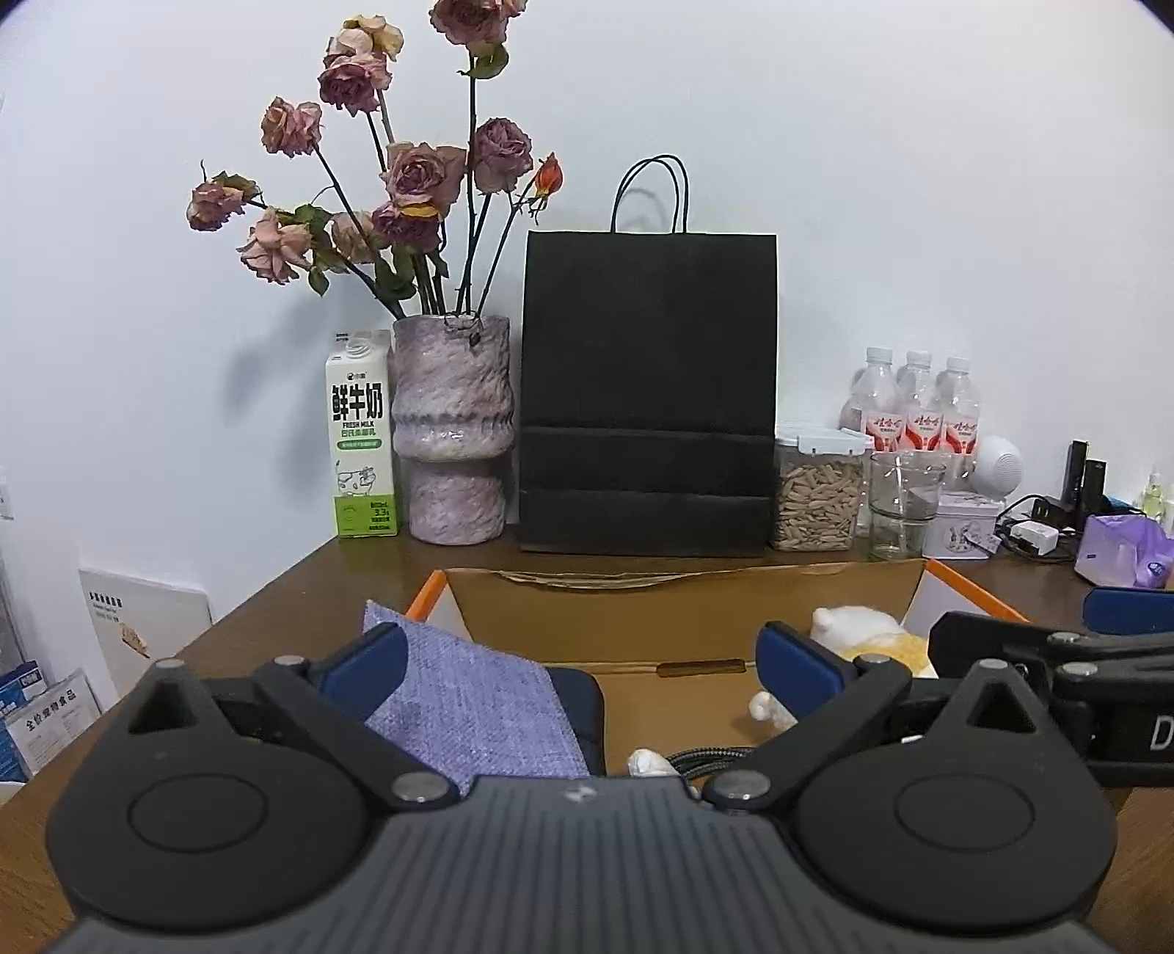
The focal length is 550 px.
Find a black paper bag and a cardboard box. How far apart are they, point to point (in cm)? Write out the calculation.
Black paper bag: pixel (650, 352), depth: about 52.3 cm
Cardboard box: pixel (666, 643), depth: about 33.8 cm
Offset in the image plane: about 23.3 cm
Depth offset = 52.3 - 33.8 = 18.5 cm
Distance = sqrt(offset in the image plane^2 + depth offset^2) = sqrt(23.3^2 + 18.5^2) = 29.8 cm
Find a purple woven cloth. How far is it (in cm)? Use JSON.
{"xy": [475, 710], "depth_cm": 21.2}
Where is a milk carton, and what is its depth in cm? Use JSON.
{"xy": [356, 369], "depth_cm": 55.9}
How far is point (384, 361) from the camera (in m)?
0.563
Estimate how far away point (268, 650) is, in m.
0.343
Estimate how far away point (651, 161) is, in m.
0.569
